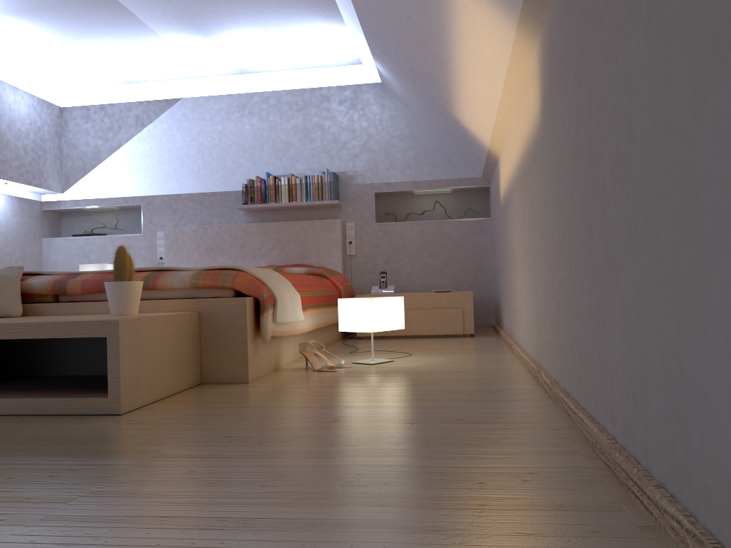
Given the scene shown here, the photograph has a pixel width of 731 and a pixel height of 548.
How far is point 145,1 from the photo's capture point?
14.1ft

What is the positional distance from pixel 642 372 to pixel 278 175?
16.2ft

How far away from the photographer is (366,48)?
4.90 meters

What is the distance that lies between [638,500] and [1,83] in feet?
19.1

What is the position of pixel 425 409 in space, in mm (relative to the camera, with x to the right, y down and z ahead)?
(187, 420, 1965)

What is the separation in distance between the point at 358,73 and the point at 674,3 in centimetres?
501

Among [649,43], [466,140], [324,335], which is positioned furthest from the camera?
[466,140]

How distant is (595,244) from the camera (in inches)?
56.9

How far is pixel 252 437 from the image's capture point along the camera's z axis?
65.4 inches

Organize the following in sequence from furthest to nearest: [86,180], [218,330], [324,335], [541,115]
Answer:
[86,180] → [324,335] → [218,330] → [541,115]

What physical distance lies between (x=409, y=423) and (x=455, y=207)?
4248 mm

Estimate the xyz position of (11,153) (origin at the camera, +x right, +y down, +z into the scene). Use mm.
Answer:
(-3002, -1019, 5363)

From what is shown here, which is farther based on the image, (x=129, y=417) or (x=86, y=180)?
(x=86, y=180)

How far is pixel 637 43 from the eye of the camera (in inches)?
42.3

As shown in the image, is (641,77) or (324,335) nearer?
(641,77)

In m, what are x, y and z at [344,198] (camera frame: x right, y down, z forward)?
(-0.19, -0.67, 5.67)

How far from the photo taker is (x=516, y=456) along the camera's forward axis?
55.0 inches

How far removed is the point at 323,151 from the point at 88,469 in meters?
4.57

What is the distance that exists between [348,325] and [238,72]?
3.51m

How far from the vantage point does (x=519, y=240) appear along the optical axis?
316 centimetres

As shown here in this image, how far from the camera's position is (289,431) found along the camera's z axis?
5.65 feet

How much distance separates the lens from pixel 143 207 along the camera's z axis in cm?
594

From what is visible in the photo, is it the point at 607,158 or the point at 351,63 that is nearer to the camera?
the point at 607,158
